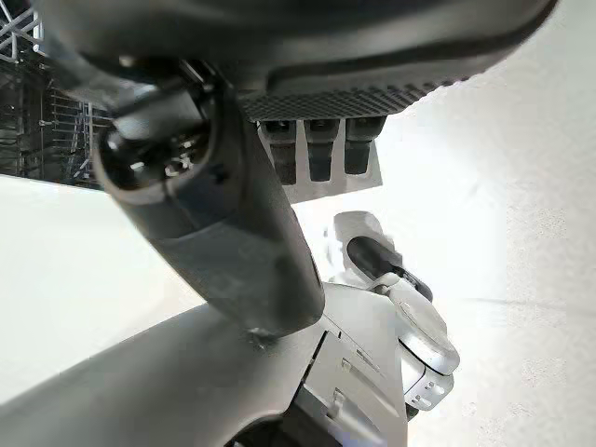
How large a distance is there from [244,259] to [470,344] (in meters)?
0.619

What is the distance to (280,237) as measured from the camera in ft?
0.231

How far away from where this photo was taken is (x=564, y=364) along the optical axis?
488 millimetres

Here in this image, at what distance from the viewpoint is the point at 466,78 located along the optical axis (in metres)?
0.063

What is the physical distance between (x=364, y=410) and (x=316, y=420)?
1.14 inches

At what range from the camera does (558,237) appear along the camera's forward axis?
1.631ft

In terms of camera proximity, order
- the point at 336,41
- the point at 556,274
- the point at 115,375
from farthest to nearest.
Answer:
the point at 556,274 > the point at 115,375 > the point at 336,41

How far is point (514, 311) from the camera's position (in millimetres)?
516

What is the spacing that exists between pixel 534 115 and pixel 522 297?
33.2cm

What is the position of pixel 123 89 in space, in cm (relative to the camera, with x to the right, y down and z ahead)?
(-2.9, -2.4, 4.7)

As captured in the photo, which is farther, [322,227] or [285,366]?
[322,227]

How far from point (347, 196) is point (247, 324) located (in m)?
0.559

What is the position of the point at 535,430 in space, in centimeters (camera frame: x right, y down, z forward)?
(43.1, 35.8, 50.0)

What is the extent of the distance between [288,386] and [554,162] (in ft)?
2.097

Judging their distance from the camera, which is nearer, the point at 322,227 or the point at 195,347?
the point at 195,347

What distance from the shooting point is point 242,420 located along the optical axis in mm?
80

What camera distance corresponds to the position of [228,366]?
0.086m

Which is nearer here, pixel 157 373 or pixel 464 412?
pixel 157 373

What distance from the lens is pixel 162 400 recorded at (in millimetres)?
68

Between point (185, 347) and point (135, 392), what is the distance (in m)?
0.016

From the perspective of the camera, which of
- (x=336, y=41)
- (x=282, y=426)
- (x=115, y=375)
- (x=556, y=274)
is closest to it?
(x=336, y=41)

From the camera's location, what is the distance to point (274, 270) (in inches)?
2.91

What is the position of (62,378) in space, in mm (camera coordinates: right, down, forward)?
(-53, 33, 63)
